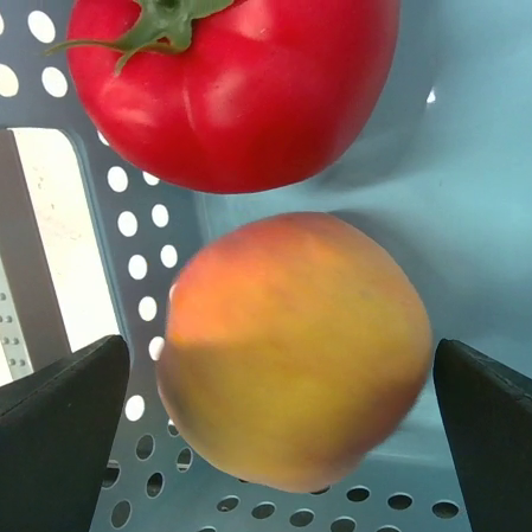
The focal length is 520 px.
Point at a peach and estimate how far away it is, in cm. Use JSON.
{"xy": [294, 348], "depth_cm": 12.0}
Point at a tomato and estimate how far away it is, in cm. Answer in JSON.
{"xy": [236, 83], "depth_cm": 11.2}
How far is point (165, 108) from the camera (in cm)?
11.6
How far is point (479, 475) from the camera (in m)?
0.11
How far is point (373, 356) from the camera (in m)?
0.12
